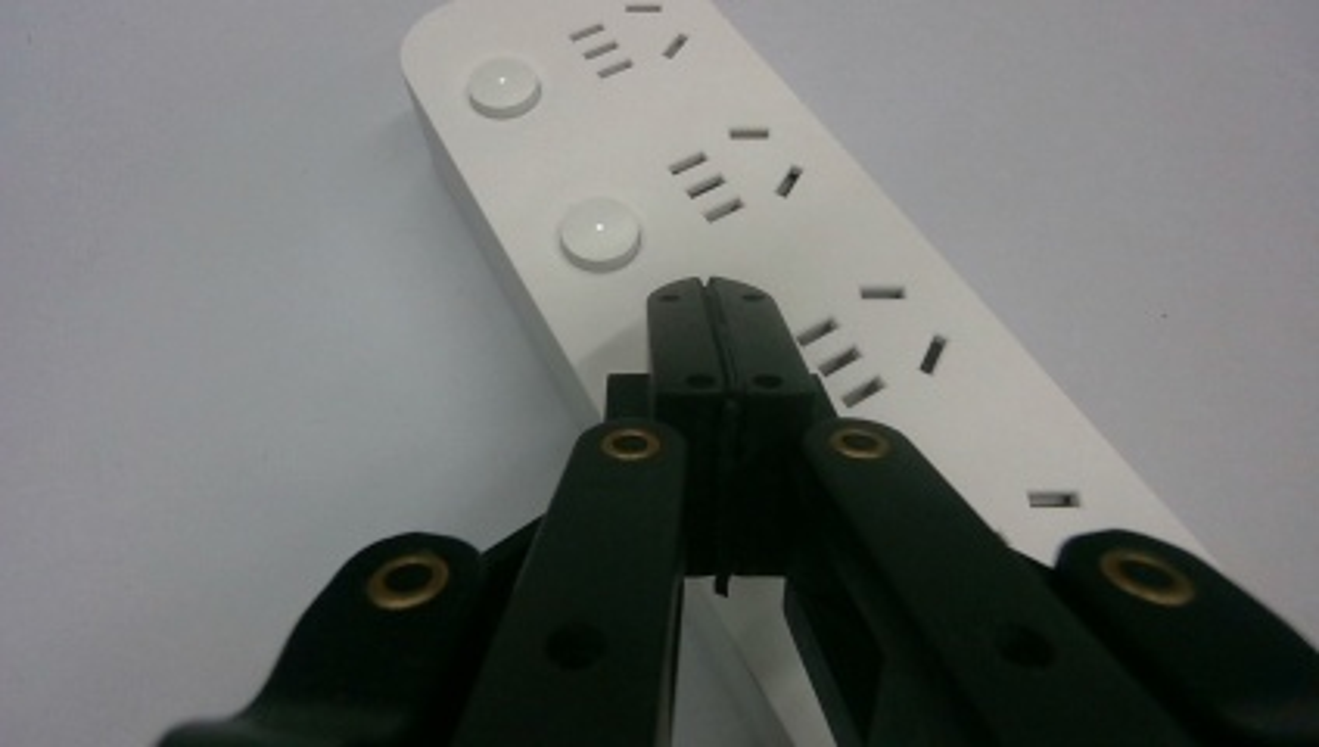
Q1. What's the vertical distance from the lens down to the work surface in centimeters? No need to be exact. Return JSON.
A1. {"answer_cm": 13}

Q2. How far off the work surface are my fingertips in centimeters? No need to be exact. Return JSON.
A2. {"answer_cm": 3}

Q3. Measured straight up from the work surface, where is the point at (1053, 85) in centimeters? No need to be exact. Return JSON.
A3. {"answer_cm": 0}

